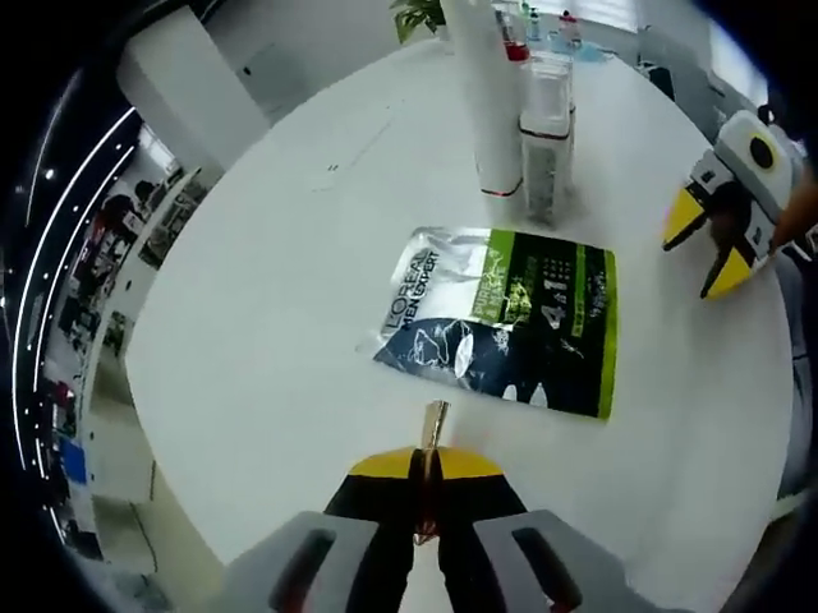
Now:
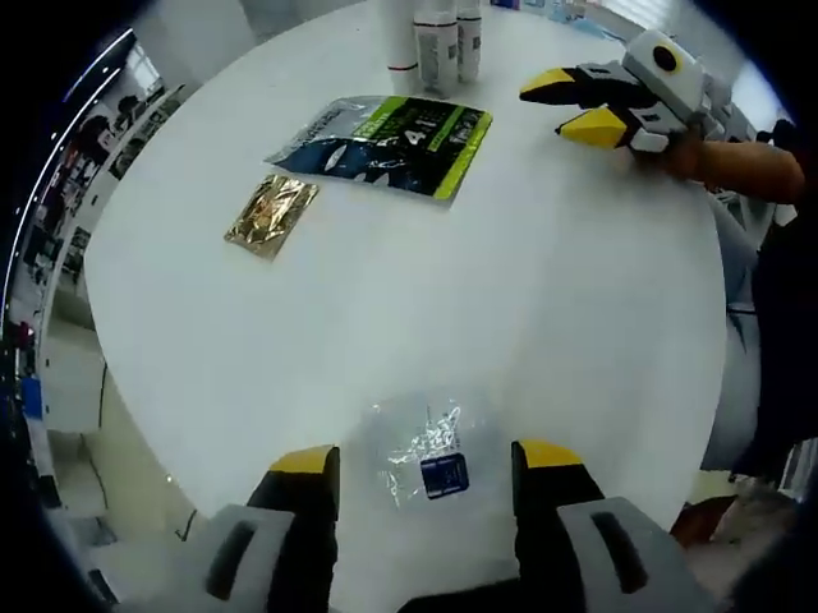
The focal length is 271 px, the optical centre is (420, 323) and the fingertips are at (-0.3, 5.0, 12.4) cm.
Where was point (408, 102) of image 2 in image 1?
[518, 242]
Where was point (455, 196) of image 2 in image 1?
[612, 403]
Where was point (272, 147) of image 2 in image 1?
[360, 321]
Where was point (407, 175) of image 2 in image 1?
[564, 388]
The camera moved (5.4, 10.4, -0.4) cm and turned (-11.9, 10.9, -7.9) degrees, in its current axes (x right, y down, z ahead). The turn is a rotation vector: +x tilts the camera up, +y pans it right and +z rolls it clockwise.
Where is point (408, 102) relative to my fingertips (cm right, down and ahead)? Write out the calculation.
Match in image 1: (518, 242)
Lens distortion: too large to triangulate
Depth by eye ≈ 16.9 cm
Right of the camera ≈ -1.0 cm
Down from the camera ≈ -18.4 cm
Offset = (right, down, depth) − fingertips = (-1.0, -18.4, 16.9) − (-0.3, 5.0, 12.4) = (-0.7, -23.4, 4.5) cm
If I closed now, would that point be between the fingertips? no
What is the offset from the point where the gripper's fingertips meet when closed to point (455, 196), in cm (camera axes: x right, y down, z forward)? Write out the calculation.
Match in image 1: (612, 403)
Lens distortion: too large to triangulate
Depth by eye ≈ 14.4 cm
Right of the camera ≈ 2.0 cm
Down from the camera ≈ -7.4 cm
Offset = (right, down, depth) − fingertips = (2.0, -7.4, 14.4) − (-0.3, 5.0, 12.4) = (2.3, -12.4, 2.0) cm
If I closed now, would that point be between the fingertips? no
